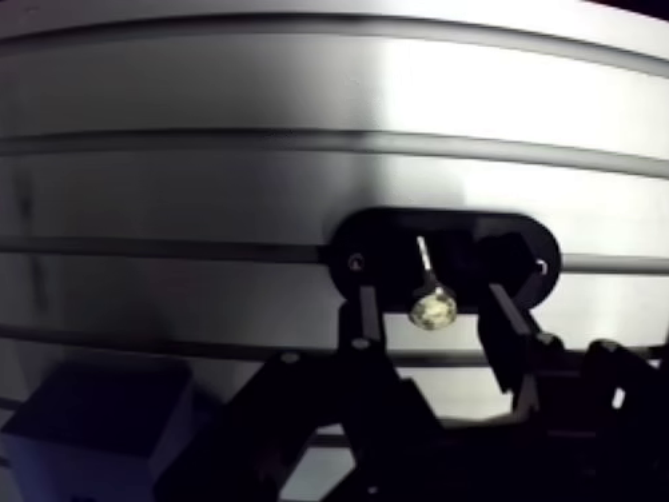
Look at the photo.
Does the camera see pixel (51, 46) from a shorter distance than pixel (216, 399)?
Answer:
yep
What's the depth to pixel (229, 84) in inches? Just the number.
Answer:
8
What is the distance between the camera and pixel (136, 183) in inches? Just the number.
Answer:
9
What's the spatial distance between pixel (229, 84) and pixel (216, 399) in inches? Just the number.
Answer:
6
